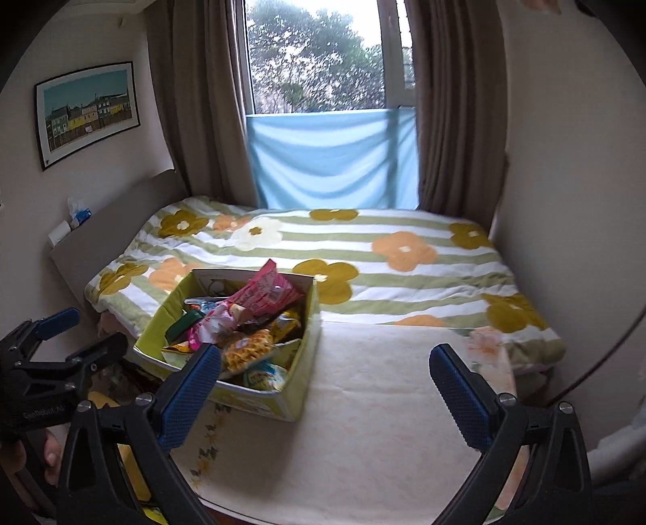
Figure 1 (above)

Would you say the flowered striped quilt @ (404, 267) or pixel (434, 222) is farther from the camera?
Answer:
Pixel (434, 222).
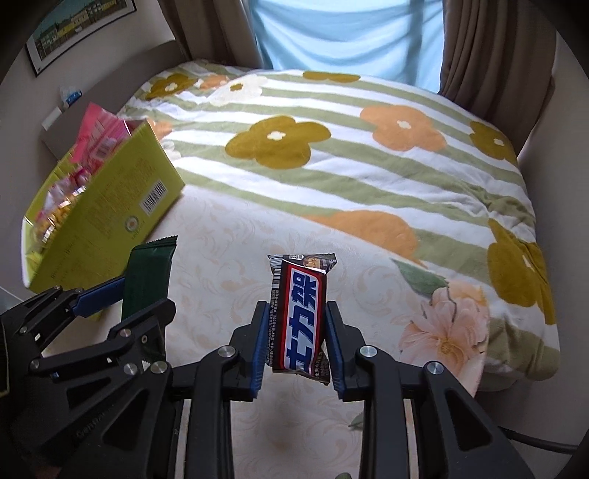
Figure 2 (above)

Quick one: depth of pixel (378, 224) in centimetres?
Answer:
37.2 centimetres.
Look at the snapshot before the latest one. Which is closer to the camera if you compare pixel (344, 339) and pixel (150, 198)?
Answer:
Pixel (344, 339).
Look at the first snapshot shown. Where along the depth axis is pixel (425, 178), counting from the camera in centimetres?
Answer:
124.8 centimetres.
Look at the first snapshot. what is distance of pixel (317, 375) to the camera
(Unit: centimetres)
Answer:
42.5 centimetres.
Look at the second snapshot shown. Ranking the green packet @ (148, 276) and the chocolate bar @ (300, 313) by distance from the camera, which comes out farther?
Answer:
The green packet.
